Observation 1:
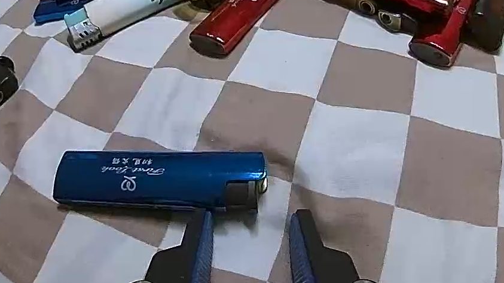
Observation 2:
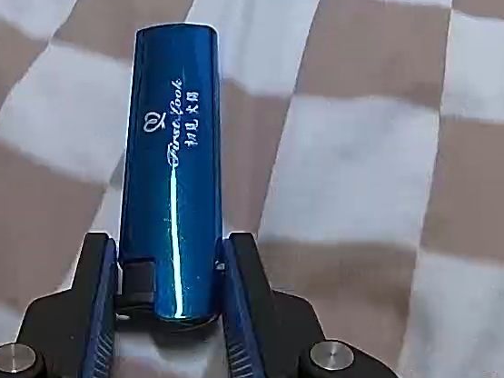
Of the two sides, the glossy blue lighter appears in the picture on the left.
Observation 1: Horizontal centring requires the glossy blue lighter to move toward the right.
